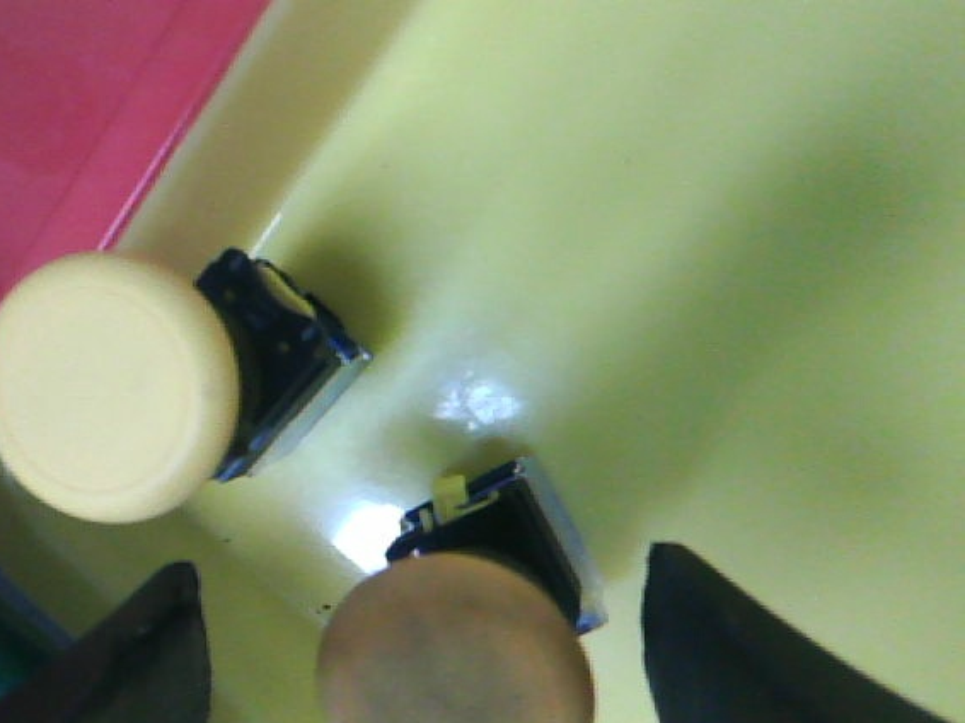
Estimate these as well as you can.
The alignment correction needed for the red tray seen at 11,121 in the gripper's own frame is 10 centimetres left and 6 centimetres up.
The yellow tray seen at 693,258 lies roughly 10 centimetres from the fingertips.
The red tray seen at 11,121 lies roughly 16 centimetres from the fingertips.
